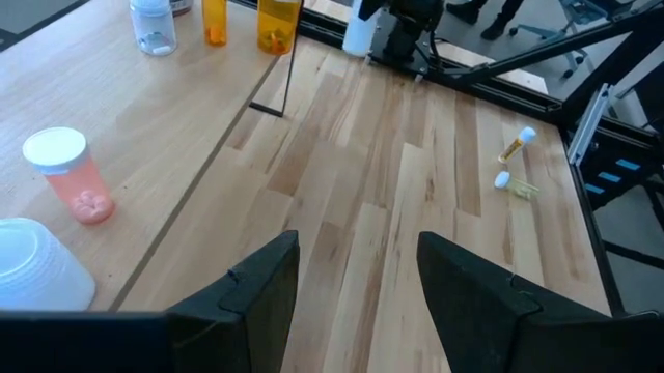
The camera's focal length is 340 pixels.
If a grayscale depth render shows close things white and distant things black, which would be whiter, the white cap at (56, 153) or the small white-capped medicine bottle at (153, 21)? Answer in JSON.
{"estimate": "the white cap"}
If the small white-capped medicine bottle at (153, 21) were pushed directly away from the centre of the photo, which way would it move in the image, right or left? Answer in JSON.
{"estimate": "left"}
When packing items in order from the camera's right side to its left side, would the gripper be packed after the small white-capped medicine bottle at (153, 21)? Answer in JSON.
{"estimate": "no"}
